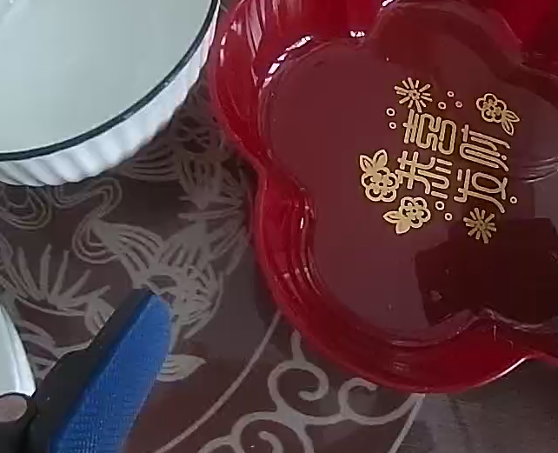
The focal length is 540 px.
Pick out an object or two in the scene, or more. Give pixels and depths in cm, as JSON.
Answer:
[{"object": "ribbed white bowl", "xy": [53, 24], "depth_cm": 17.5}]

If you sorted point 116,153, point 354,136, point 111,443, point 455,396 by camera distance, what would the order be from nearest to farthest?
1. point 111,443
2. point 116,153
3. point 455,396
4. point 354,136

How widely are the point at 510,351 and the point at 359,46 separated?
0.127 metres

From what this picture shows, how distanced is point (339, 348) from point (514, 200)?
0.095 m

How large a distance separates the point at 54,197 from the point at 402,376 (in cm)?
13.3

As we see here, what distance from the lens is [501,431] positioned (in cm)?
16.7

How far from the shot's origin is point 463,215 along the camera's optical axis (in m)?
0.184

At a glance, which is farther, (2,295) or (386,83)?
(386,83)

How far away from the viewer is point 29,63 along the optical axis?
0.170 metres

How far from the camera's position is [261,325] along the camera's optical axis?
0.574 ft

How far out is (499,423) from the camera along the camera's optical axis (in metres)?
0.167

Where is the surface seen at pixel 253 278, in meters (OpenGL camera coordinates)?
(-0.009, -0.018, -0.180)

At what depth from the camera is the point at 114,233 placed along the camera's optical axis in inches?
7.14

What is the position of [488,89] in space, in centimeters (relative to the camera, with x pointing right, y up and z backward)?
(8.5, 5.5, -20.0)

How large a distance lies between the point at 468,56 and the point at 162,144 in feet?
0.416

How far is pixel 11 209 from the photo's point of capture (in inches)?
7.12

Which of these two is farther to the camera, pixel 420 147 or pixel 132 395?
pixel 420 147

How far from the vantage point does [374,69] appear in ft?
0.649
